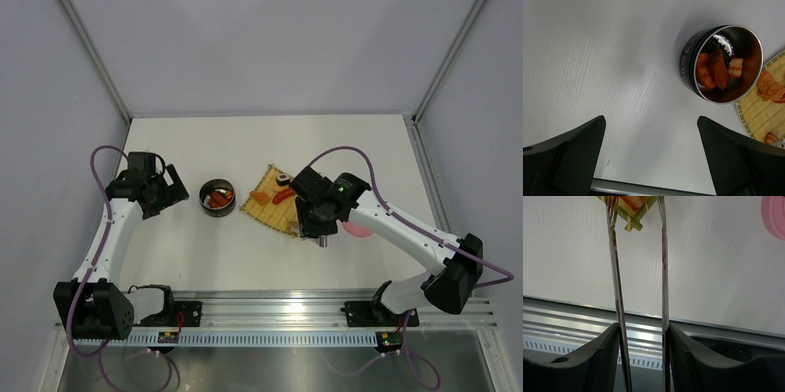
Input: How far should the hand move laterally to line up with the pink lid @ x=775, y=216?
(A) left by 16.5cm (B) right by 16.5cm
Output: B
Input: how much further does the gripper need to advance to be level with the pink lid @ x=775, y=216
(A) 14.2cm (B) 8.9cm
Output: A
